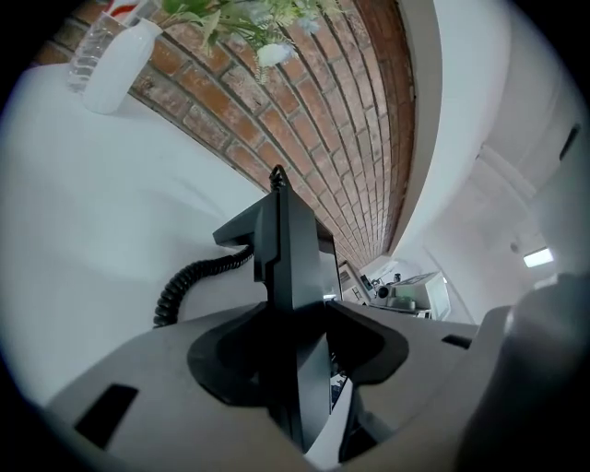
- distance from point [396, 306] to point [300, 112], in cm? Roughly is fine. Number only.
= 44
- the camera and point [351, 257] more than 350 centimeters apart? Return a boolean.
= false
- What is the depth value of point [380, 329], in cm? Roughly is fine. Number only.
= 6
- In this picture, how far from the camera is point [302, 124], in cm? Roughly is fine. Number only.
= 32
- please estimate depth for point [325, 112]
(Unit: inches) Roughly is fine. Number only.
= 12
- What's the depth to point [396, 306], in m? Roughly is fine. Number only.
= 0.15
